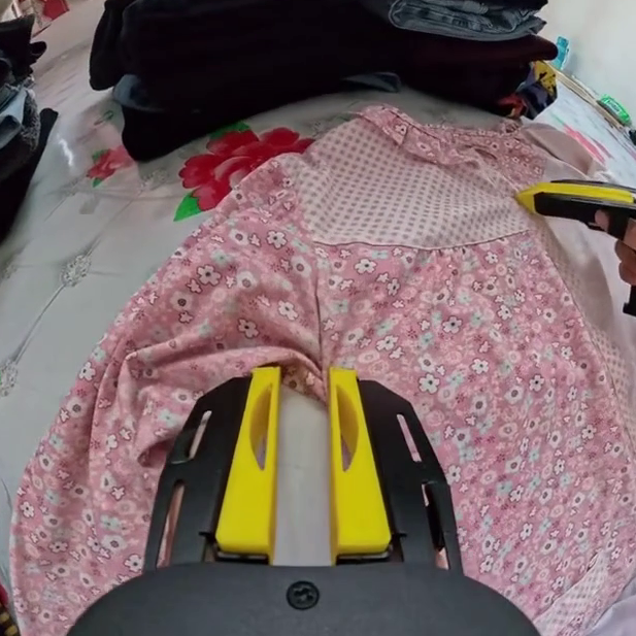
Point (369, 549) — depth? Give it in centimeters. Approximately 5.3 centimeters.
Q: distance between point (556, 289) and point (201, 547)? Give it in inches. Approximately 11.3 inches.
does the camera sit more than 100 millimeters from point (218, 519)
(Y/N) N.
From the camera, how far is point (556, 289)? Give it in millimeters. Approximately 202 millimeters.
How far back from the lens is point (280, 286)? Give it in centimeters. Approximately 17.3 centimeters.
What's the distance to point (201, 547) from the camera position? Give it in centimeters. Approximately 4.9 centimeters.
